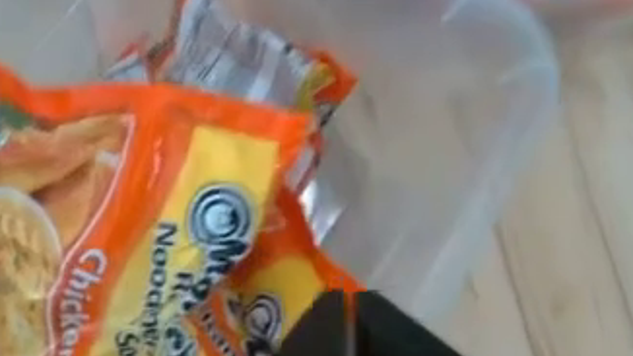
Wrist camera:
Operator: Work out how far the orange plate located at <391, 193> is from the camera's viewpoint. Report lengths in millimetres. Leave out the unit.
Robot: not in this picture
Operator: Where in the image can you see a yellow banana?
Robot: not in the image
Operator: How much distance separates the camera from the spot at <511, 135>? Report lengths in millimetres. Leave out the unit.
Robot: 404
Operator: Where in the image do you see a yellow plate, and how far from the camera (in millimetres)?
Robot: not in view
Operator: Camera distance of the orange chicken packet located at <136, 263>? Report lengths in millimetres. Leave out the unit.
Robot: 213
